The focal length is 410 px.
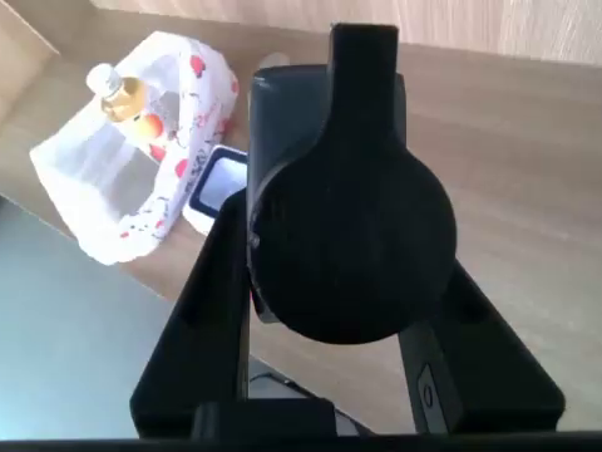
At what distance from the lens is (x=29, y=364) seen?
4.856ft

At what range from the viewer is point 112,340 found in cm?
141.9

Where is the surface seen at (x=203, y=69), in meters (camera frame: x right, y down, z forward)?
(-0.125, -0.202, 0.525)

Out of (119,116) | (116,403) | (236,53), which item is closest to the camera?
(119,116)

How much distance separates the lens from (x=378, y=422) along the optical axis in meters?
0.401

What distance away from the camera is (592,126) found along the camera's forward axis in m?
0.457

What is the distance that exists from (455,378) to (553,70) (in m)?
0.541

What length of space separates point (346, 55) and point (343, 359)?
404mm

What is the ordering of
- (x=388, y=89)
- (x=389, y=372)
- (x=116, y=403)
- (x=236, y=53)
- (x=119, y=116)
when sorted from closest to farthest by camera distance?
(x=388, y=89) → (x=389, y=372) → (x=119, y=116) → (x=236, y=53) → (x=116, y=403)

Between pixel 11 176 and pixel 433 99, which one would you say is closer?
pixel 433 99

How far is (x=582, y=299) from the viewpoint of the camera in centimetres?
39.1

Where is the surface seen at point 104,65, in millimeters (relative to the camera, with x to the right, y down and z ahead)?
(-245, -201, 500)

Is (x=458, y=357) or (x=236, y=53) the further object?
(x=236, y=53)

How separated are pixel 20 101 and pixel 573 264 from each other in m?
1.050

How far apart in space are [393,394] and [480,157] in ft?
0.923

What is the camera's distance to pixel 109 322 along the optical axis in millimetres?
1458

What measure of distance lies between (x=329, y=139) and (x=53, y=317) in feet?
5.901

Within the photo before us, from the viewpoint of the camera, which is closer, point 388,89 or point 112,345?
point 388,89

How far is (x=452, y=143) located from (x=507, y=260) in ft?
0.515

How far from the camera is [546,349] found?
1.259 feet

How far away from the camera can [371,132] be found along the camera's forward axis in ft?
0.236

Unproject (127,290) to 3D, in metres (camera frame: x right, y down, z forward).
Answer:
(-0.644, 0.240, 1.495)

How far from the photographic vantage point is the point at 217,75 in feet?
1.819
